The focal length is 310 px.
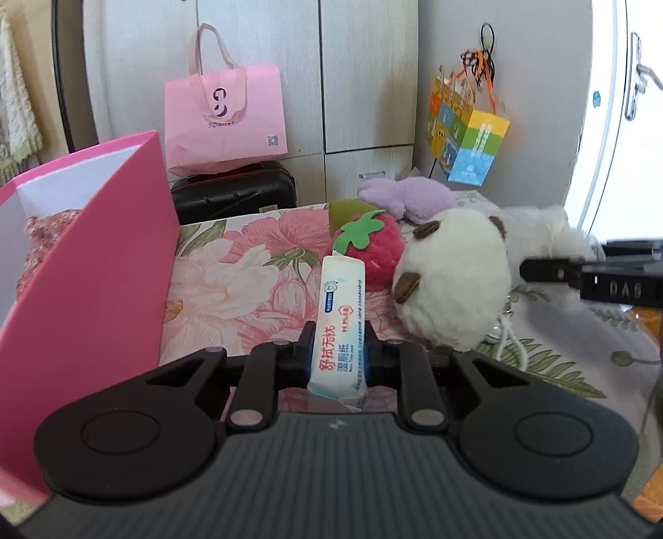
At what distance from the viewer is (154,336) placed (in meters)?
0.169

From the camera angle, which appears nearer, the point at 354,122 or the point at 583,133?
the point at 583,133

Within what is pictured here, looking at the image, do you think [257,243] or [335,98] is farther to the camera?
[335,98]

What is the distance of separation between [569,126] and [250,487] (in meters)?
0.695

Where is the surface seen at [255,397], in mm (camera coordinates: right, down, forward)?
(-19, 34, 67)

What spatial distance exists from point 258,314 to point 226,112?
663 millimetres

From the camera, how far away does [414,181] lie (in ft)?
1.019

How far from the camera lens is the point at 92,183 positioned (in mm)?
232

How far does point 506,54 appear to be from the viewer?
0.541 meters

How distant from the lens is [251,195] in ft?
2.376

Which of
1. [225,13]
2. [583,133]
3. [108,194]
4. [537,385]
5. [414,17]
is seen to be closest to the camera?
[537,385]

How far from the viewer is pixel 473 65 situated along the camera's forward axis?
60.4 centimetres

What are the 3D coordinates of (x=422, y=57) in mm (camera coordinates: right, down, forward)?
(305, -696, 888)

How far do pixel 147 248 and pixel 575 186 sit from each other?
2.329 feet

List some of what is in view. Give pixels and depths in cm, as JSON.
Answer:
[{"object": "pouf", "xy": [546, 231], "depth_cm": 18.7}]

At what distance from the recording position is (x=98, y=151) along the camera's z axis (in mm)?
220

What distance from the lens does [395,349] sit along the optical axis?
10.5 centimetres

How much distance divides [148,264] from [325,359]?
5.79 inches
